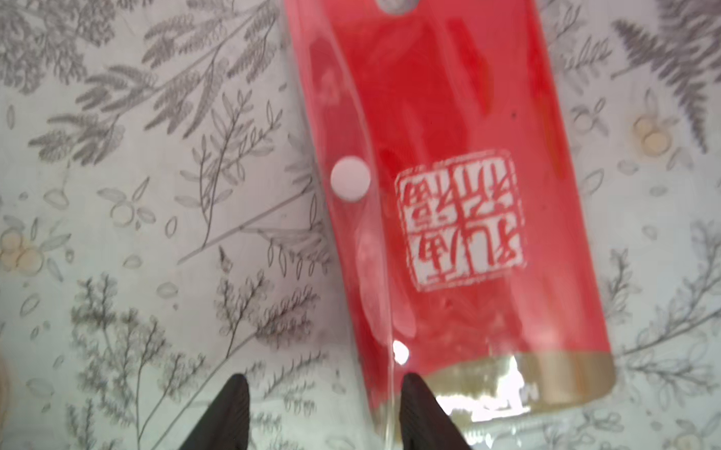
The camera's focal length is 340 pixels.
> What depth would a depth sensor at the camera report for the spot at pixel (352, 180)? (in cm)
10.6 cm
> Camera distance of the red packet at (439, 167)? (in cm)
11.1 cm
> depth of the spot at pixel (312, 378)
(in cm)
12.0 cm
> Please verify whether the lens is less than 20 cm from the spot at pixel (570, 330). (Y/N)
Y
